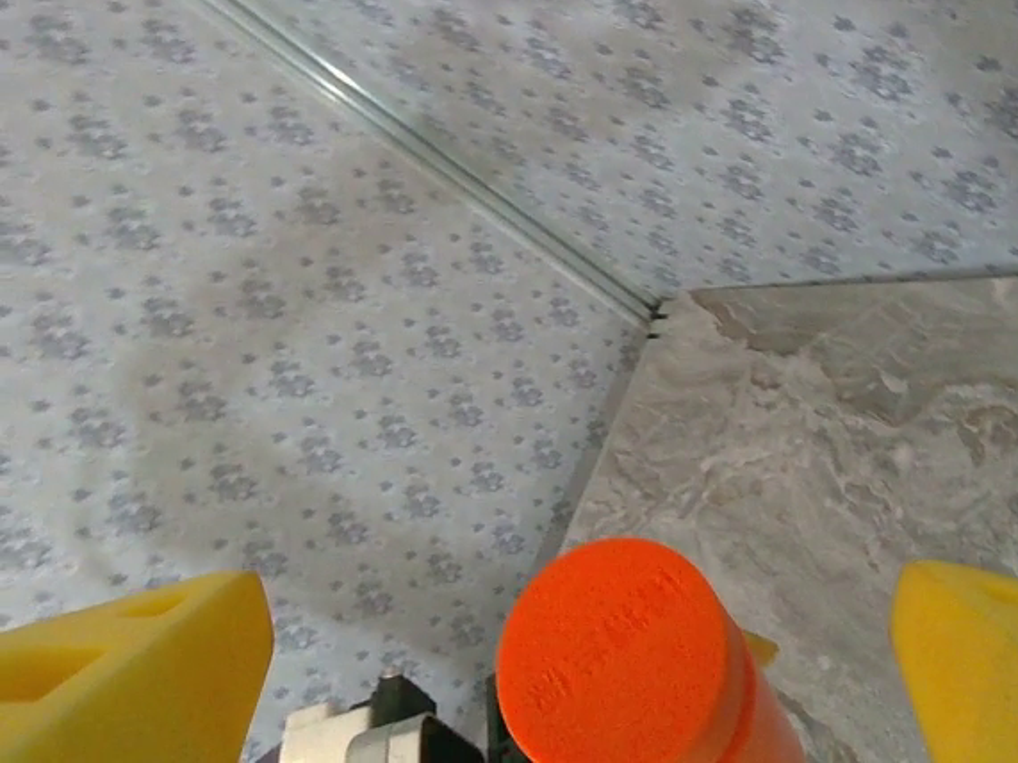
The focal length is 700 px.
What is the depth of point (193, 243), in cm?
68.0
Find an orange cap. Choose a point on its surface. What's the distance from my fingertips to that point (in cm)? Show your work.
Where the fingertips would meet: at (580, 599), depth ≈ 9.3 cm
Orange cap: at (624, 660), depth ≈ 13.8 cm
Ahead = object depth - fingertip depth = 13.8 - 9.3 = 4.5 cm
Right of the fingertips ≈ 0.9 cm
Down from the fingertips ≈ 2.9 cm
Straight-line distance = √(ahead² + right² + down²) = √(4.5² + 0.9² + 2.9²) = 5.4 cm
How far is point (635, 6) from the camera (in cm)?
48.9
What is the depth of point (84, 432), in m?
0.63
